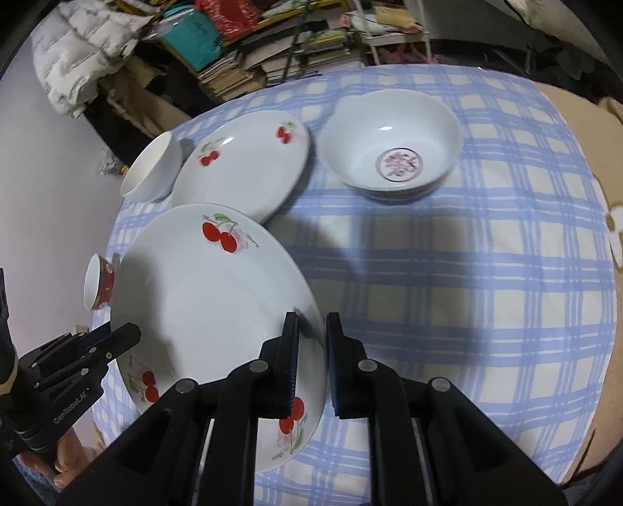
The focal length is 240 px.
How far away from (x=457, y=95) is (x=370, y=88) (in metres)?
0.111

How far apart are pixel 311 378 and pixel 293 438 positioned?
0.042m

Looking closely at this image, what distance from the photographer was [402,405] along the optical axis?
0.057 metres

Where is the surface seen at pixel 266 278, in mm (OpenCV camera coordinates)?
(-25, 11, 136)

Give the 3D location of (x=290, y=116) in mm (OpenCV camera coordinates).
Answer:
(-23, -165, 244)

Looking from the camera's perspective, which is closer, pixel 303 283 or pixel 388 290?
pixel 303 283

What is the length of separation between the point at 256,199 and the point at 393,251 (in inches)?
6.13

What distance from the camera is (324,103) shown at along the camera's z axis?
262 mm

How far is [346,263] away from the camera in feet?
0.649

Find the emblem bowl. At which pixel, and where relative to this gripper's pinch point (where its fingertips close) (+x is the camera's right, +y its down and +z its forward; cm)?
(393, 156), offset (7.6, -13.1, 7.0)

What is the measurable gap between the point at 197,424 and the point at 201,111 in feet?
4.160

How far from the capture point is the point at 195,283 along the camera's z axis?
160 mm

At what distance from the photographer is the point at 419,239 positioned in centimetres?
17.7

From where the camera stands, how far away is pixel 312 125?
0.838ft

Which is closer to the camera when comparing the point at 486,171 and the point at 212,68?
the point at 486,171

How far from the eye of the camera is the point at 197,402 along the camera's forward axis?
61mm

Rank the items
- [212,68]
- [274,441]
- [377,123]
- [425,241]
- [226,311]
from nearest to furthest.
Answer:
[274,441] → [226,311] → [425,241] → [377,123] → [212,68]

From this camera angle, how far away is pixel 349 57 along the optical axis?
0.700 m
